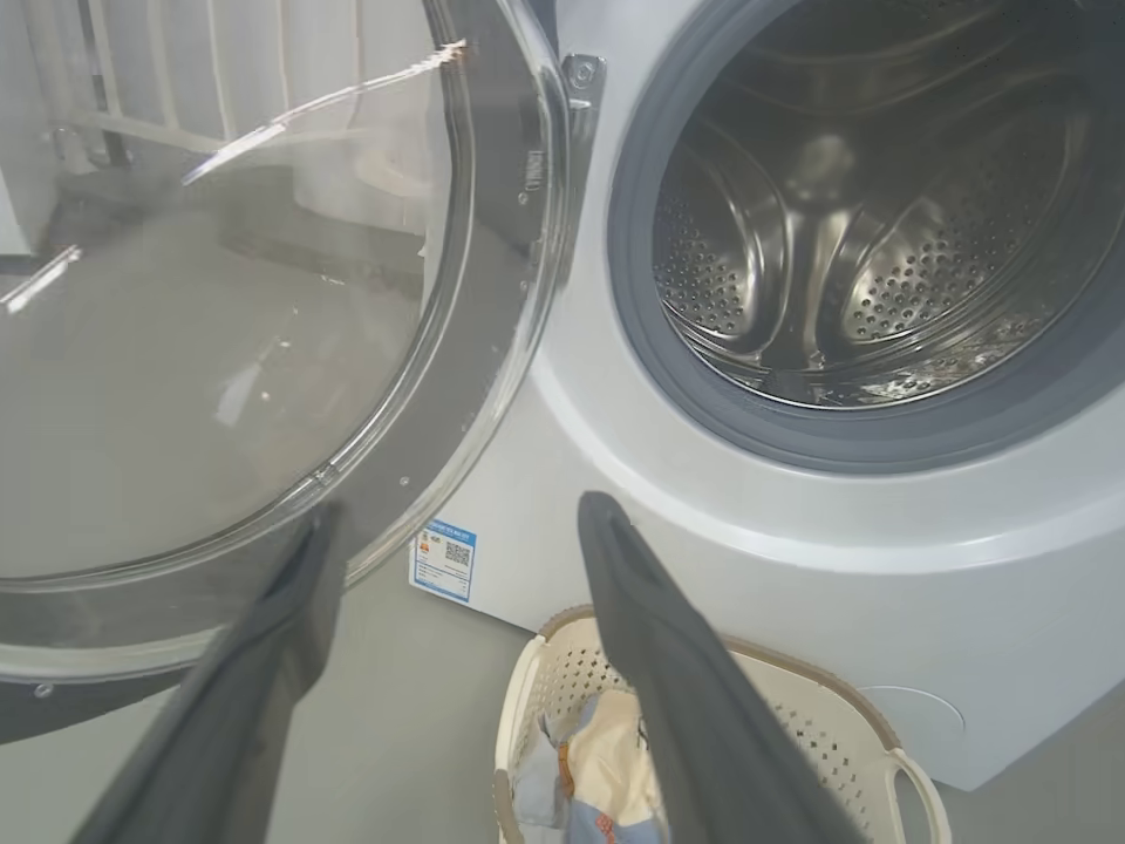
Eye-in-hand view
Which is at less depth: the blue label sticker or the basket? Answer: The basket is nearer.
What's the grasp width for the blue label sticker? I need it in inches. Answer: 2.5 inches, roughly.
